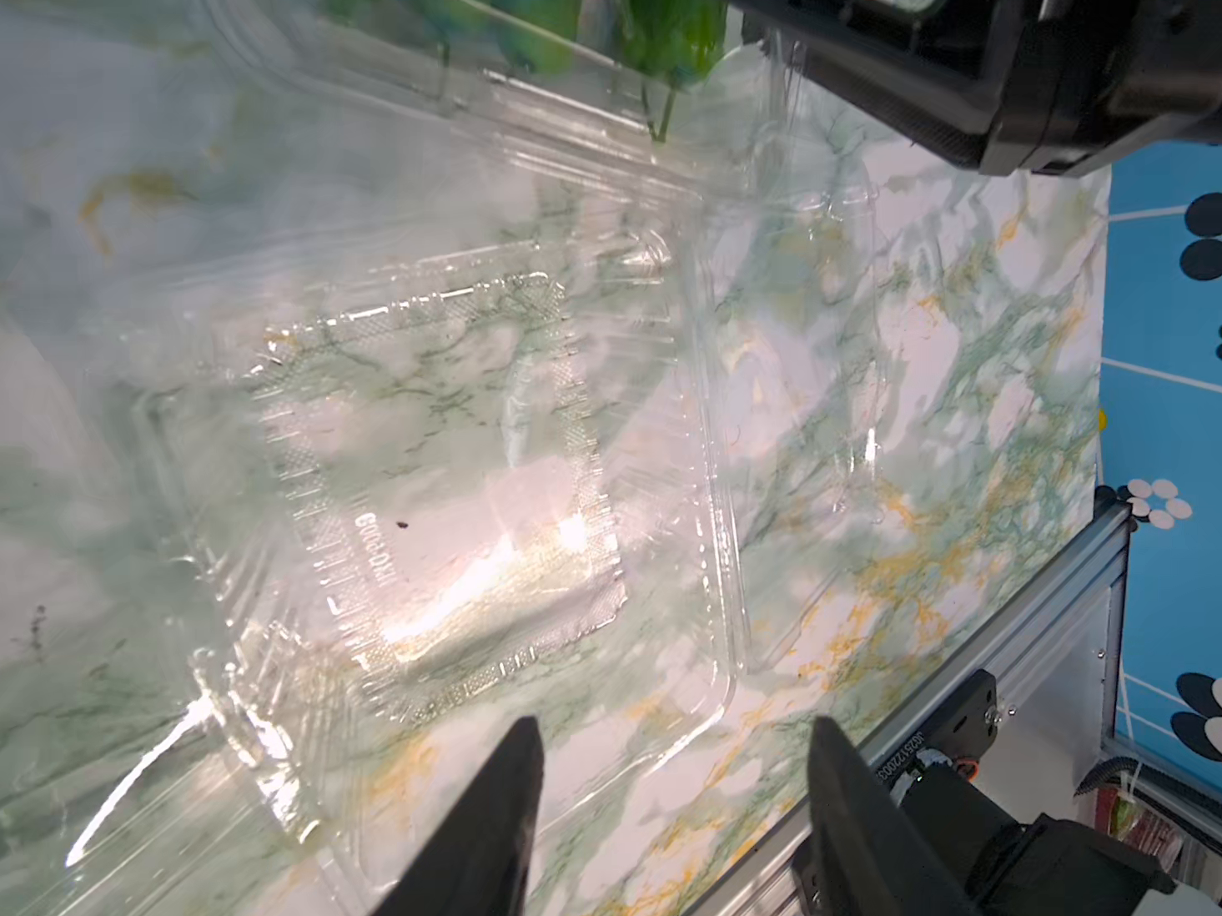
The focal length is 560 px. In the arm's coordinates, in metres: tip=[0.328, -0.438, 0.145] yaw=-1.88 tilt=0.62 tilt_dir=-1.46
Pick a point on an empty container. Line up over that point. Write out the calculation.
Empty container: pixel (442, 480)
Spot straight below the gripper: (466, 518)
Error right in the picture ≈ -0.007 m
Error up in the picture ≈ 0.015 m
Picture right, in the arm's axes = (cos(yaw), sin(yaw)) = (cos(-1.88), sin(-1.88)) = (-0.304, -0.953)
Picture up, in the arm's axes = (-sin(yaw), cos(yaw)) = (0.953, -0.304)
Move = error right * picture right + error up * picture up = -0.007 * (-0.304, -0.953) + 0.015 * (0.953, -0.304) = (0.016, 0.002) m
Target = tip + move = (0.328, -0.438) + (0.016, 0.002) = (0.344, -0.436) m
Length of the move = sqrt(0.016^2 + 0.002^2) = 0.016 m
Lined up before the move (within 0.02 m)? 0.016 < 0.02, so yes
